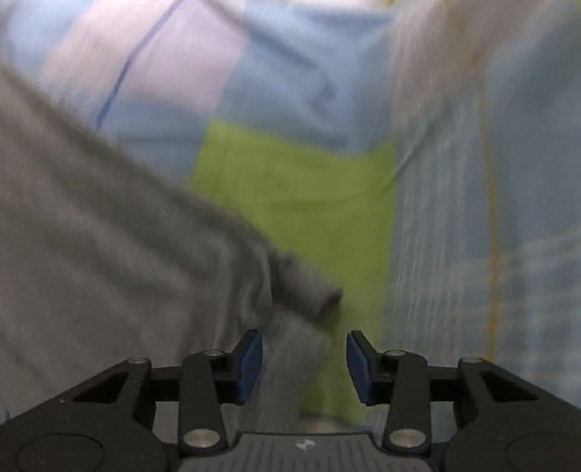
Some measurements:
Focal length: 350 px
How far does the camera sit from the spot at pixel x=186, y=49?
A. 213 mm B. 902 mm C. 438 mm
A
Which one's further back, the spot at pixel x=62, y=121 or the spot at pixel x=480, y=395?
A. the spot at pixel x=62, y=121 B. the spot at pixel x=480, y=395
A
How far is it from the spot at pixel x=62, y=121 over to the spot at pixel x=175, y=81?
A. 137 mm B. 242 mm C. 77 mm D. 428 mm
C
